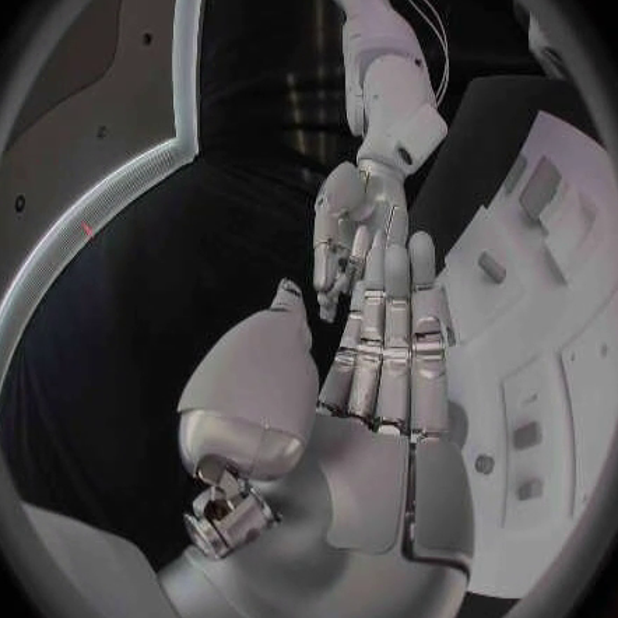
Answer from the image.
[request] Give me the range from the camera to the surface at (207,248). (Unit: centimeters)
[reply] 98.2 cm.
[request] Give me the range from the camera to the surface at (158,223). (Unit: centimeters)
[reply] 98.5 cm.
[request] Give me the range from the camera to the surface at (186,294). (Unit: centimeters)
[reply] 82.2 cm.
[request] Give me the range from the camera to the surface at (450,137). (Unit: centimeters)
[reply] 35.3 cm.
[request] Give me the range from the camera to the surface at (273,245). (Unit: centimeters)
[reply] 109.6 cm.
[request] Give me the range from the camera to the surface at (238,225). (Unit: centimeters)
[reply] 111.5 cm.
